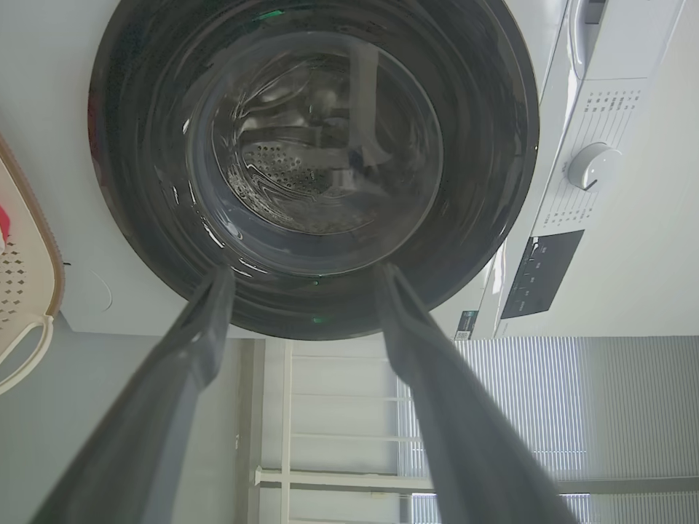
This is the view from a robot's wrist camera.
- how far away is point (602, 253) from the camera in this shot
- 0.55 m
- Which would the camera see as farther away: point (293, 394) or point (234, 460)?
- Point (293, 394)
- How far back from the lens is point (43, 233)?
- 0.41 m
- Estimate how far from the lens point (88, 252) is.
- 0.50 m
